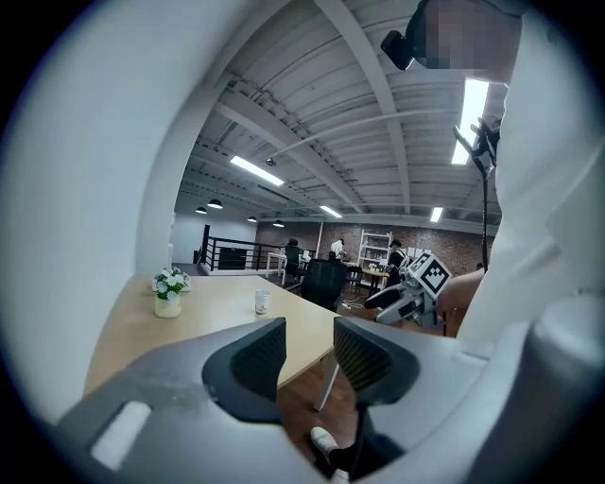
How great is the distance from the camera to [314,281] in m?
1.59

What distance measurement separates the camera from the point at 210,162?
2.81 meters

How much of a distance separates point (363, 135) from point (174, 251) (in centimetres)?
622.4

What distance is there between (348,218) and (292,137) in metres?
3.60

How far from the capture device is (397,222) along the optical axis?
4282 mm

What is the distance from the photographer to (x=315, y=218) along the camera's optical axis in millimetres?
5217

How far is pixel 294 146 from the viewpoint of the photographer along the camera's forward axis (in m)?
1.90

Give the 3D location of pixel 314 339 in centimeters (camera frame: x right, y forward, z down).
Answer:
(3.9, 49.2, 37.7)

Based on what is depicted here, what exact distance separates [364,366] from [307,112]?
8.208ft

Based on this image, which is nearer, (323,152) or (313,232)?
(323,152)

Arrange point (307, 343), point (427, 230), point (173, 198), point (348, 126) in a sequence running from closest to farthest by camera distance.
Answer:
point (307, 343) → point (173, 198) → point (348, 126) → point (427, 230)

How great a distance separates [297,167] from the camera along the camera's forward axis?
3.12 meters

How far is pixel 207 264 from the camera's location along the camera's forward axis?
3711mm

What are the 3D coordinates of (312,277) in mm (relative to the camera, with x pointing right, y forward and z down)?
(95, 1623, 400)

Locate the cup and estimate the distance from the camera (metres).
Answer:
(262, 302), 0.598 metres

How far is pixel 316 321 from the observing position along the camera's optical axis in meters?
0.64

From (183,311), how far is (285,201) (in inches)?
188.74

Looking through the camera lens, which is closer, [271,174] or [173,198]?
[173,198]
